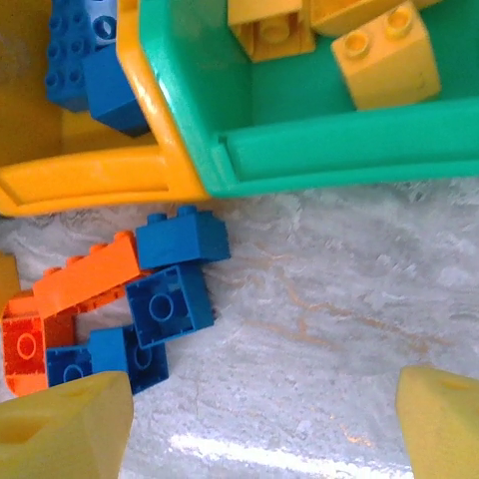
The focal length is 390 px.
Getting the green plastic bin seen at (265, 127) to the yellow-orange plastic bin seen at (9, 130) means moving it which way on screen, right or left?
Left
Horizontally, relative to the blue brick seen at (193, 237), is the green plastic bin seen at (265, 127) left or right in the picture?
Right
in the picture, is the blue brick seen at (193, 237) down or up relative to the yellow-orange plastic bin seen at (9, 130)?
Down
